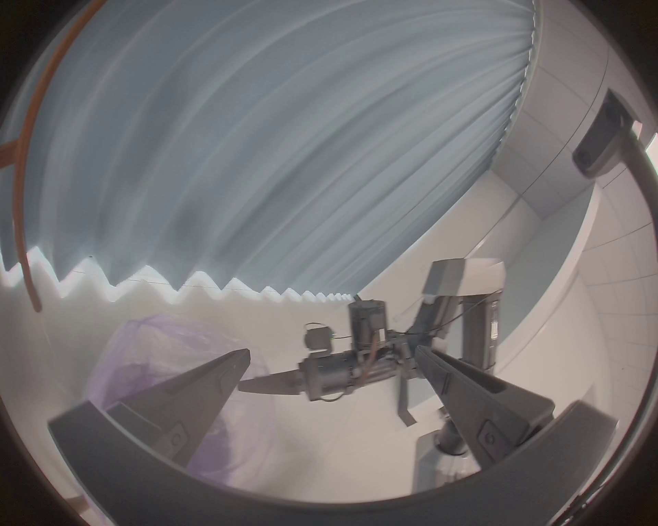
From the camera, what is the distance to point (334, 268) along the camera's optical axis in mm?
1241

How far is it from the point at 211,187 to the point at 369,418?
1.216 metres

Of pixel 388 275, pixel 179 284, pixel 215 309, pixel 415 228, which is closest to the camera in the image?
pixel 179 284

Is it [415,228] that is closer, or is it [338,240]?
[338,240]

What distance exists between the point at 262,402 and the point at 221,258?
53.1cm

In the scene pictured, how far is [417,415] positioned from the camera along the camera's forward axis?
0.916 metres

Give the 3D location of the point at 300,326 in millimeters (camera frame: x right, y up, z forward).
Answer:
(-161, -362, 992)

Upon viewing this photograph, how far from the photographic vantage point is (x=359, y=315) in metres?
0.232

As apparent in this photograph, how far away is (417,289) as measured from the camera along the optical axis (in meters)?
2.051

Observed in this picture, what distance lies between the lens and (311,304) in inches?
51.28

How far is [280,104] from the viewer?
1.036ft

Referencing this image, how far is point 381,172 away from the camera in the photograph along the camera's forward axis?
0.684 metres

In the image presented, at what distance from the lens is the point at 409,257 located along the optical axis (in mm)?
2110

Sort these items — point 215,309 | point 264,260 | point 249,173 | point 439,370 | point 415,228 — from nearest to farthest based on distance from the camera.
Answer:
point 439,370 → point 249,173 → point 215,309 → point 264,260 → point 415,228

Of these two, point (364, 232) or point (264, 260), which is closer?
point (264, 260)

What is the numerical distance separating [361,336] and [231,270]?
0.604m

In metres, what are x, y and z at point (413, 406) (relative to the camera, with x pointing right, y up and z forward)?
(0.596, -0.992, 0.952)

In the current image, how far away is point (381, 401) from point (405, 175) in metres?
1.373

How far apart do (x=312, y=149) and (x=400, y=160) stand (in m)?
0.418

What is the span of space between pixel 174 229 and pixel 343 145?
0.576 meters

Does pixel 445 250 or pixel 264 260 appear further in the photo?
pixel 445 250

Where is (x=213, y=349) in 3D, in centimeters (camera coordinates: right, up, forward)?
(-37.3, -28.1, 48.3)

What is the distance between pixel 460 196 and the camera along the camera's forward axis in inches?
69.76
